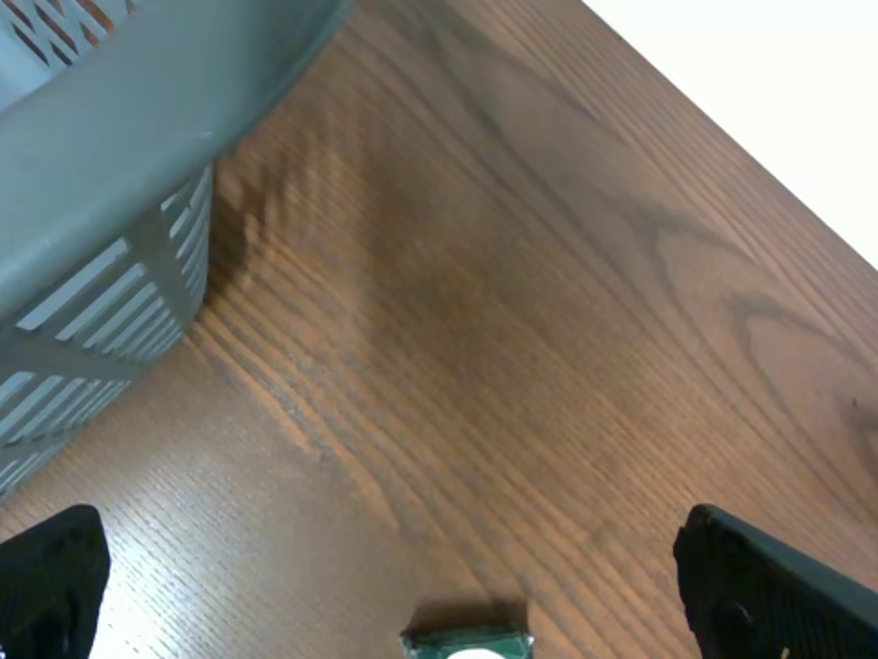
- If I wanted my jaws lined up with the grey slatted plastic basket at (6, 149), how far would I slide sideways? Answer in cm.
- left 5.1cm
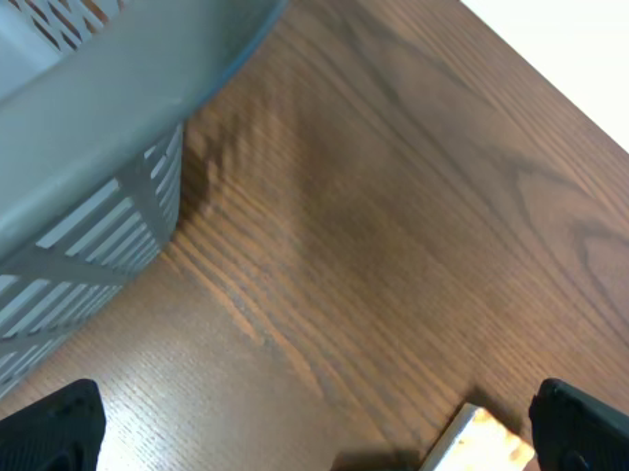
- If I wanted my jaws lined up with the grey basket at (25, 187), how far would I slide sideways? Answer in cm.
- left 5.1cm
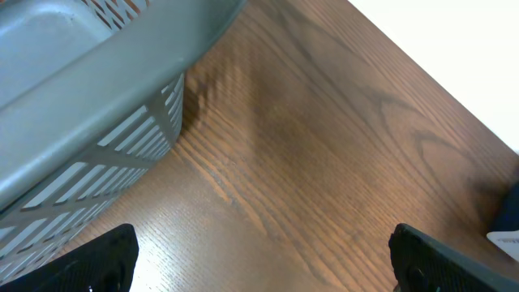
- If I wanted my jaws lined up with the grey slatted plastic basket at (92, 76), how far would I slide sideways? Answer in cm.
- left 5.1cm
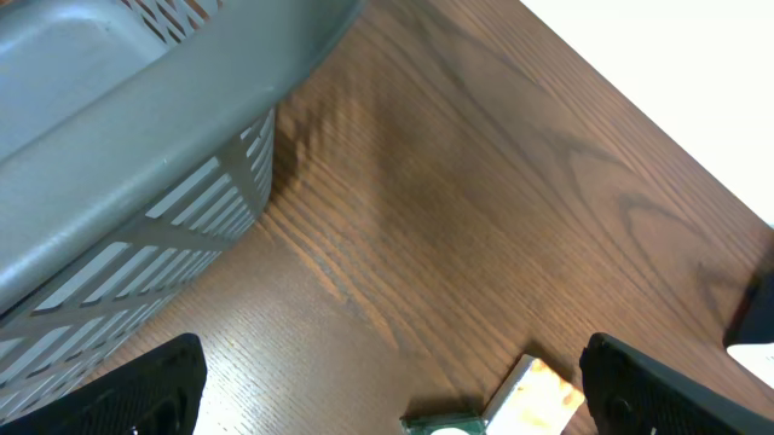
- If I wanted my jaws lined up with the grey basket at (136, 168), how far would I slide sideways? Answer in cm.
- left 5.0cm
